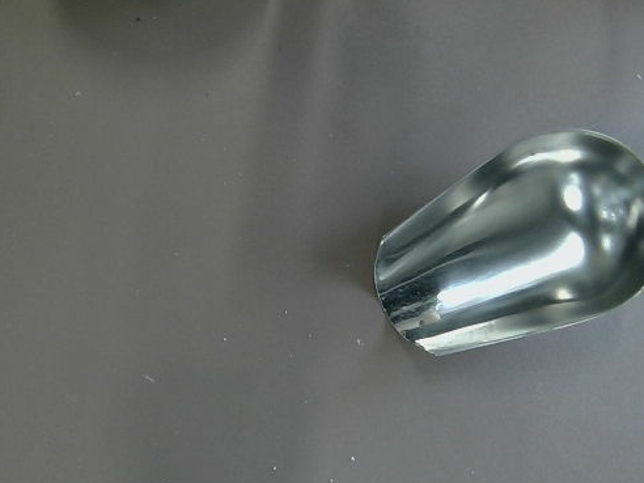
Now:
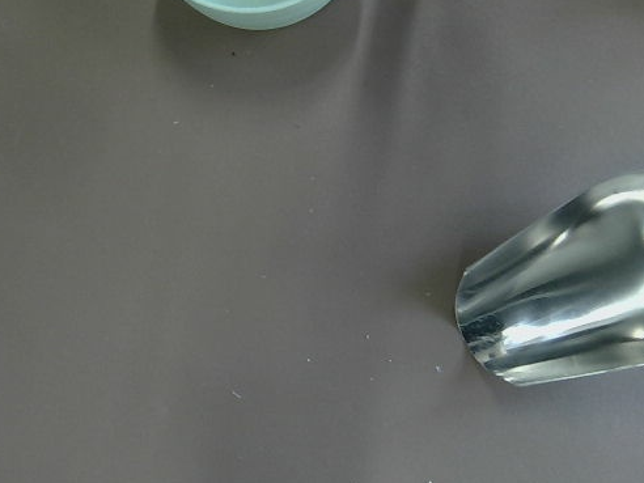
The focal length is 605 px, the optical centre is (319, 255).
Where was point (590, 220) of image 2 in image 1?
[510, 180]
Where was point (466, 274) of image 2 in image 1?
[383, 243]
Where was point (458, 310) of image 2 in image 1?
[377, 280]
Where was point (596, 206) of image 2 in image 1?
[514, 166]
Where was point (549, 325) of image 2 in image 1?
[469, 291]
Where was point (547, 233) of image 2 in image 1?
[467, 195]
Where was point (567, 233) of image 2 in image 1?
[486, 195]
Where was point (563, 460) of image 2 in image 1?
[487, 428]
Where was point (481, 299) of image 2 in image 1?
[399, 267]
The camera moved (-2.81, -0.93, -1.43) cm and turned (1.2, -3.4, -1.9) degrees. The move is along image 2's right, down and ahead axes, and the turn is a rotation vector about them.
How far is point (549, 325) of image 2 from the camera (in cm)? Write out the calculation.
Same point in image 1: (469, 291)
Lens distortion: small
Corrected for the turn = (469, 291) rotated by (-1.2, 3.4, 1.9) degrees = (506, 310)
Disparity in x = 506 − 549 = -43 px
Pixels from centre = 506 − 319 = 187 px
Depth = (focal length × move right − pixels from centre × move ahead) ÷ disparity = (605 × (-2.81) − 187 × (-1.43)) ÷ (-43) = (-1700.05 − (-267.41)) ÷ (-43) = -1432.64 ÷ (-43) = 33.3 cm
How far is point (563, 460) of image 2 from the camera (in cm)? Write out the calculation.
Same point in image 1: (487, 428)
Lens distortion: small
Corrected for the turn = (487, 428) rotated by (-1.2, 3.4, 1.9) degrees = (521, 451)
Disparity in x = 521 − 563 = -42 px
Pixels from centre = 521 − 319 = 202 px
Depth = (focal length × move right − pixels from centre × move ahead) ÷ disparity = (605 × (-2.81) − 202 × (-1.43)) ÷ (-42) = (-1700.05 − (-288.86)) ÷ (-42) = -1411.19 ÷ (-42) = 33.6 cm
